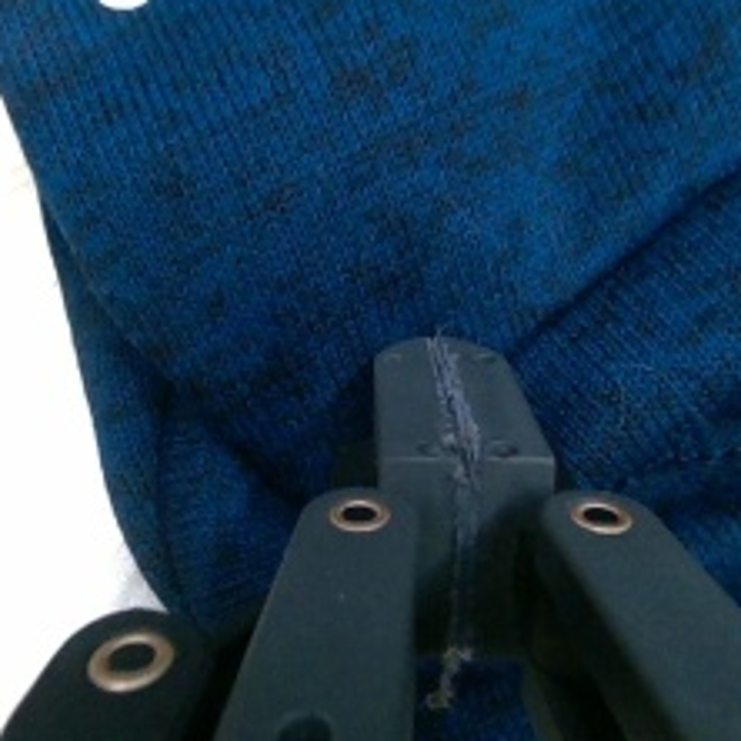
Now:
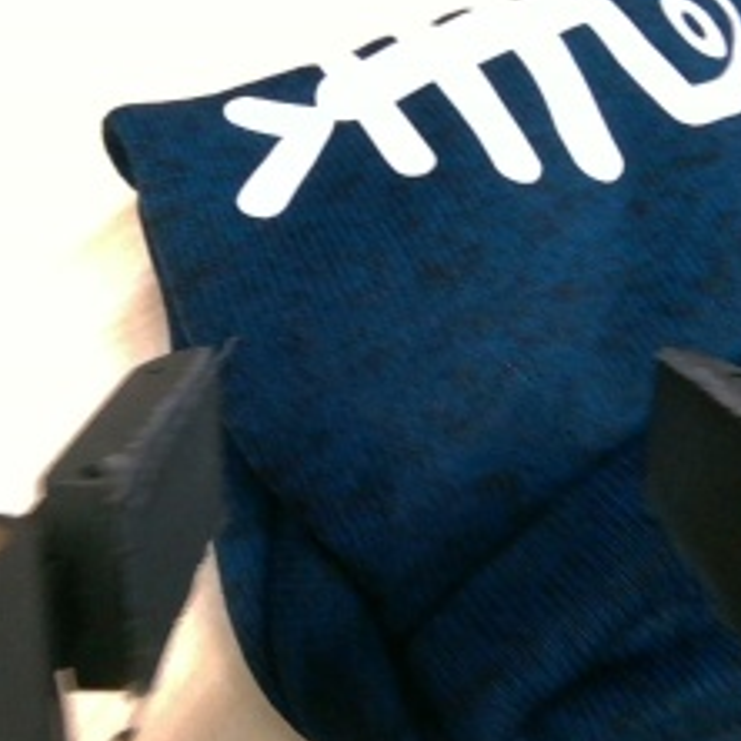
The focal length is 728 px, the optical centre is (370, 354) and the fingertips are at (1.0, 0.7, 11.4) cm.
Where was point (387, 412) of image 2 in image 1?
[299, 269]
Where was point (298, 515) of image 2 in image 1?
[197, 405]
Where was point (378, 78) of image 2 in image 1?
out of view
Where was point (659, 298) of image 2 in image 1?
[633, 97]
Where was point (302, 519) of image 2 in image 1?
[201, 409]
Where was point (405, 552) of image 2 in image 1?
[334, 438]
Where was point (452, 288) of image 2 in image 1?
[377, 99]
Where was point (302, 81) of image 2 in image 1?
out of view
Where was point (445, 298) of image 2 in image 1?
[368, 113]
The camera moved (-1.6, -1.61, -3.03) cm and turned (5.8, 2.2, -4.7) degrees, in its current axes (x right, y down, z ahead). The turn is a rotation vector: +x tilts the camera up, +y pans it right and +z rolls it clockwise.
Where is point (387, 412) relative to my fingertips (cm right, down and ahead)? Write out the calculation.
In image 1: (299, 269)
Lens distortion: small
Corrected for the turn = (299, 269) rotated by (-5.8, -2.2, 4.7) degrees = (275, 336)
Disparity in x = 275 - 387 = -112 px
Pixels from centre = 275 - 370 = -95 px
Depth = (focal length * move right - pixels from centre * move ahead) / disparity = (728 * (-1.6) - (-95) * (-3.03)) / (-112) = (-1164.8 - 287.85) / (-112) = -1452.65 / (-112) = 13.0 cm
Right of the camera = (x - centre x) * depth / focal length = (387 - 370) * 13.0 / 728 = 0.3 cm
Down from the camera = (y - centre y) * depth / focal length = (412 - 354) * 13.0 / 728 = 1.0 cm
From the fingertips = (right, down, depth) - fingertips = (0.3, 1.0, 13.0) - (1.0, 0.7, 11.4) = (-0.7, 0.3, 1.6) cm
Would closing now pinch that exact spot? maybe
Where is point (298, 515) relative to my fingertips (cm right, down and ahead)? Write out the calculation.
In image 1: (197, 405)
Lens distortion: small
Corrected for the turn = (197, 405) rotated by (-5.8, -2.2, 4.7) degrees = (158, 465)
Disparity in x = 158 - 298 = -140 px
Pixels from centre = 158 - 370 = -212 px
Depth = (focal length * move right - pixels from centre * move ahead) / disparity = (728 * (-1.6) - (-212) * (-3.03)) / (-140) = (-1164.8 - 642.36) / (-140) = -1807.16 / (-140) = 12.9 cm
Right of the camera = (x - centre x) * depth / focal length = (298 - 370) * 12.9 / 728 = -1.3 cm
Down from the camera = (y - centre y) * depth / focal length = (515 - 354) * 12.9 / 728 = 2.9 cm
From the fingertips = (right, down, depth) - fingertips = (-1.3, 2.9, 12.9) - (1.0, 0.7, 11.4) = (-2.3, 2.2, 1.5) cm
Would closing now pinch that exact spot? no
